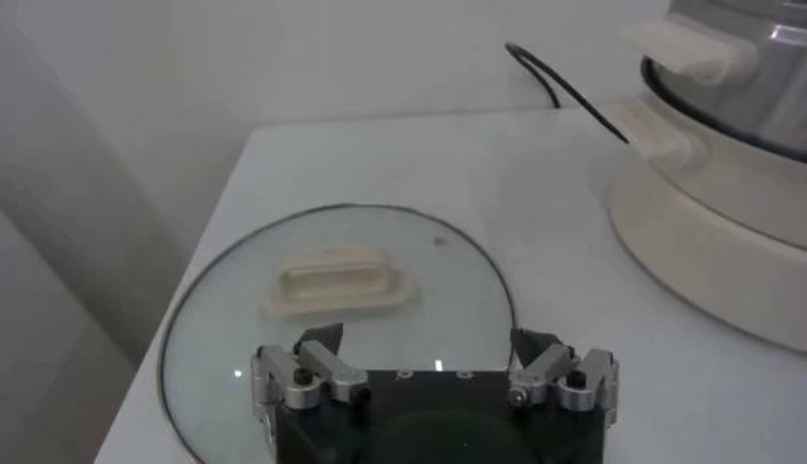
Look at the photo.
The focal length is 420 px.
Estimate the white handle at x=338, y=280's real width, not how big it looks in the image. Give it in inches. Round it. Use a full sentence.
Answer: The white handle at x=338, y=280 measures 2 in across.
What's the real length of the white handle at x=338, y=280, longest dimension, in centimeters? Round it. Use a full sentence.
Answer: In real life, the white handle at x=338, y=280 is about 10 cm long.
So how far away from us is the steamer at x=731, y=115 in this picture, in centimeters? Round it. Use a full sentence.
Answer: The steamer at x=731, y=115 is at a depth of 26 cm.
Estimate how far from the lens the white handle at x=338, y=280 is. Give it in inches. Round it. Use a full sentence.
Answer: In camera coordinates, the white handle at x=338, y=280 has a depth of 12 in.
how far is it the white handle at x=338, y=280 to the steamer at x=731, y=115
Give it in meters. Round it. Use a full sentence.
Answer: Measured in 3D, the distance from the white handle at x=338, y=280 to the steamer at x=731, y=115 is 0.29 m.
